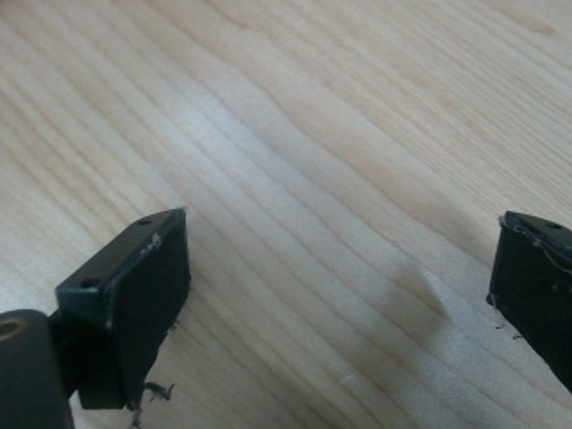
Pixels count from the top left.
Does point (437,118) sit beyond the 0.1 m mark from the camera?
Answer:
yes
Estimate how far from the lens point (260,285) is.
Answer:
10.6 cm
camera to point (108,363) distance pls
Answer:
6.4 cm
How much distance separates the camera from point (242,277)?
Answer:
10.6 cm
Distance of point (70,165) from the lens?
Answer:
10.9 cm
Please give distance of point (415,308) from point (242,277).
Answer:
5.0 cm
